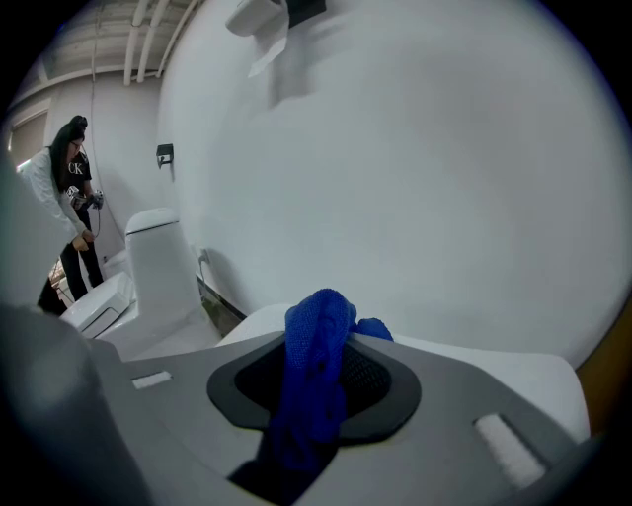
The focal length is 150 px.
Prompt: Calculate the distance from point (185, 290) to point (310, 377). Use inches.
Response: 21.0 inches

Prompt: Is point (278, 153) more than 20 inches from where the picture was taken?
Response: nope

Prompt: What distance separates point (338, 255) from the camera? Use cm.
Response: 26.8 centimeters

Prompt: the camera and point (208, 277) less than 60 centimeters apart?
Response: nope

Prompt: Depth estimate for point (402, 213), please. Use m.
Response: 0.186 meters

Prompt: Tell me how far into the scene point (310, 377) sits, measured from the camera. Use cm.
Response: 7.5 centimeters

